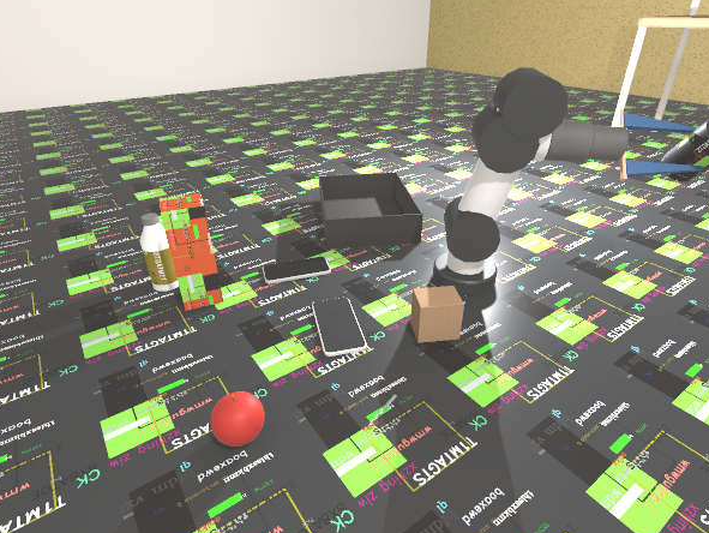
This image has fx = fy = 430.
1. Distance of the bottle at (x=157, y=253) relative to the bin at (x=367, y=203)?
24.2 inches.
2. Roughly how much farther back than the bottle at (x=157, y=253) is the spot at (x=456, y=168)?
27.0 inches.
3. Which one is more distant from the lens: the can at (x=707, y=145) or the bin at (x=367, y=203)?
The bin.
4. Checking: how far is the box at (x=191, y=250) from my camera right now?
30.8 inches.
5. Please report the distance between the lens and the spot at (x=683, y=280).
35.6 inches.
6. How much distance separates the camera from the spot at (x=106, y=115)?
93.0 inches.
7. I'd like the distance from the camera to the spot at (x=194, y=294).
32.5 inches.
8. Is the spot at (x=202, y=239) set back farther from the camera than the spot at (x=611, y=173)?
No.
